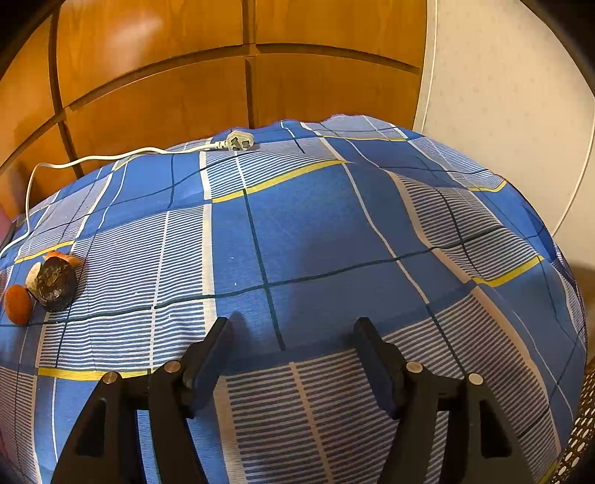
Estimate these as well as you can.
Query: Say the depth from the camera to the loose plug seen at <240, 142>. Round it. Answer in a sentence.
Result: Seen from the camera, the loose plug seen at <240, 142> lies at a depth of 27 centimeters.
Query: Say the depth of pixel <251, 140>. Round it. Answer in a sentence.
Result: Seen from the camera, pixel <251, 140> lies at a depth of 27 centimeters.
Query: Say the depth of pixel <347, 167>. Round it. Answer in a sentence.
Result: Seen from the camera, pixel <347, 167> lies at a depth of 19 centimeters.
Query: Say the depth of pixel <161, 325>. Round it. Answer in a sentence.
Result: Seen from the camera, pixel <161, 325> lies at a depth of 12 centimeters.
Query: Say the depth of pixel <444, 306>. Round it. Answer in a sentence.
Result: Seen from the camera, pixel <444, 306> lies at a depth of 13 centimeters.
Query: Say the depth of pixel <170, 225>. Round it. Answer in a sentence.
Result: Seen from the camera, pixel <170, 225> lies at a depth of 18 centimeters.
